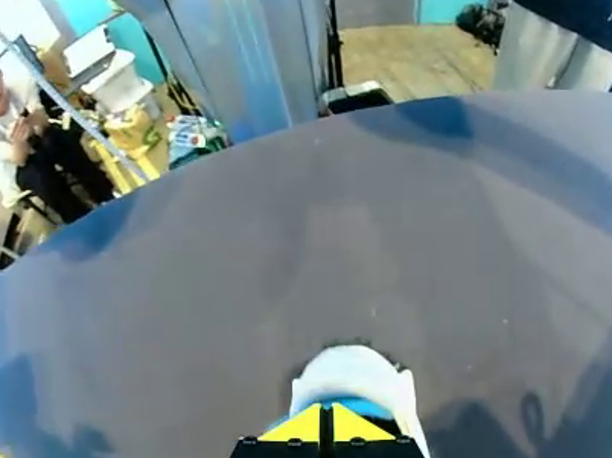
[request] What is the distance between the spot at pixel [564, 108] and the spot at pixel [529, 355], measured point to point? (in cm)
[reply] The Euclidean distance from the spot at pixel [564, 108] to the spot at pixel [529, 355] measures 38.5 centimeters.
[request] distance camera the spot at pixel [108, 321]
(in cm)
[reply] From the lens, the spot at pixel [108, 321] is about 28.9 centimeters away.
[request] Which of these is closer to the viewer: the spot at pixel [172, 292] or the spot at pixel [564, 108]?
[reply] Of the spot at pixel [172, 292] and the spot at pixel [564, 108], the one in front from the camera's view is the spot at pixel [172, 292].
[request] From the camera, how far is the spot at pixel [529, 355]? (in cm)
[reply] The spot at pixel [529, 355] lies at roughly 20.9 centimeters from the camera.
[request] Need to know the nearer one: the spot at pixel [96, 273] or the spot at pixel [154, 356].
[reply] For the spot at pixel [96, 273] versus the spot at pixel [154, 356], closer to the camera is the spot at pixel [154, 356].
